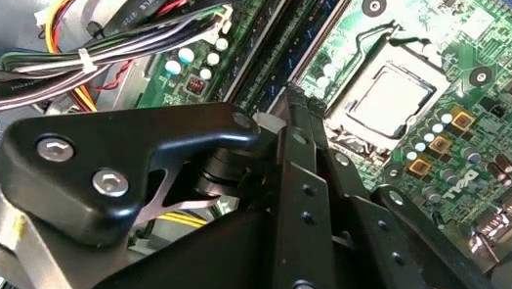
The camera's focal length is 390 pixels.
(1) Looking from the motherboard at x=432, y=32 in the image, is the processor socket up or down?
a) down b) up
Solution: a
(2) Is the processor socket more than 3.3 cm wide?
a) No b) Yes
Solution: b
